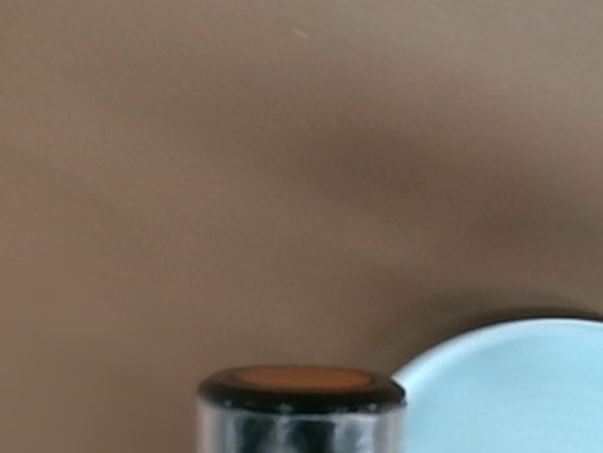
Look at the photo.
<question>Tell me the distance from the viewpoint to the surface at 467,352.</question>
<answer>Maybe 33.1 cm.</answer>
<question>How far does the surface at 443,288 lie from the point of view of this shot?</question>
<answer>33.6 cm from the camera.</answer>
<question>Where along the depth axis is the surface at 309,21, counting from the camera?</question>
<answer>Depth: 32.2 cm.</answer>
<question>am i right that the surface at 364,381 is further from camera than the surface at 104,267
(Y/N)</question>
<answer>N</answer>
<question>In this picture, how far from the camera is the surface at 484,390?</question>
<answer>The camera is 33.6 cm from the surface at 484,390.</answer>
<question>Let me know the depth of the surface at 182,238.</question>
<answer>Estimated at 35.4 cm.</answer>
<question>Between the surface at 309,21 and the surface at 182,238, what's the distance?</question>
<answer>Straight line: 10.6 cm.</answer>
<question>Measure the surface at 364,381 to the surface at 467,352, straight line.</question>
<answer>It comes to 19.7 cm.</answer>
